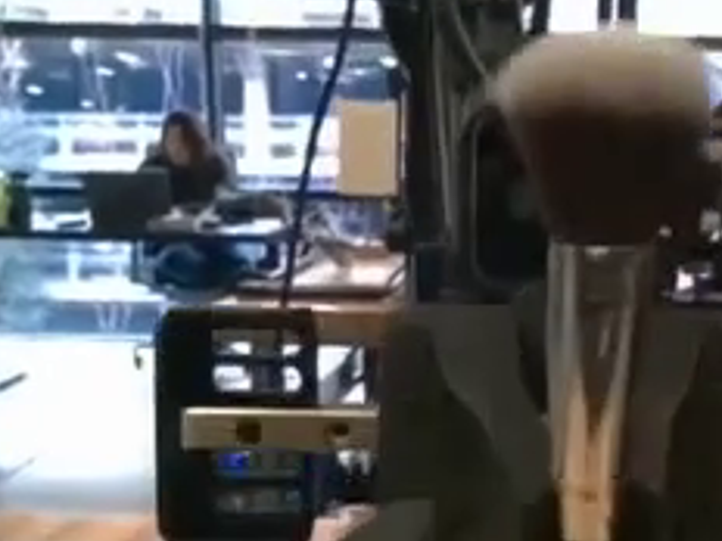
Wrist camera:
Need the farther of the spot at 278,153 and the spot at 259,393 from the camera.
The spot at 278,153 is the more distant one.
is the spot at 521,219 more distant from the lens than the spot at 85,94
no
What distance separates the spot at 216,17 from the camera? Report lengths in centimeters.
The camera is 457.9 centimetres from the spot at 216,17.
